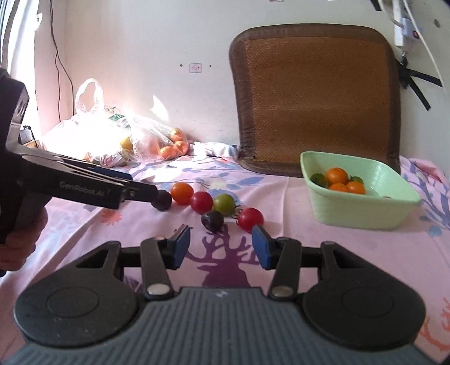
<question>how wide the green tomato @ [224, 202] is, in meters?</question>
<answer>approximately 0.026 meters</answer>
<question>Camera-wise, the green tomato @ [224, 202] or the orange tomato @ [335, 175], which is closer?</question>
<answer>the green tomato</answer>
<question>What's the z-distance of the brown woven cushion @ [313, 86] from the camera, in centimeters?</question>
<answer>approximately 36.7 centimeters</answer>
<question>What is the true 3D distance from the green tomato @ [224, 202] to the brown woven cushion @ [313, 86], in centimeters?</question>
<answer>approximately 30.8 centimeters</answer>
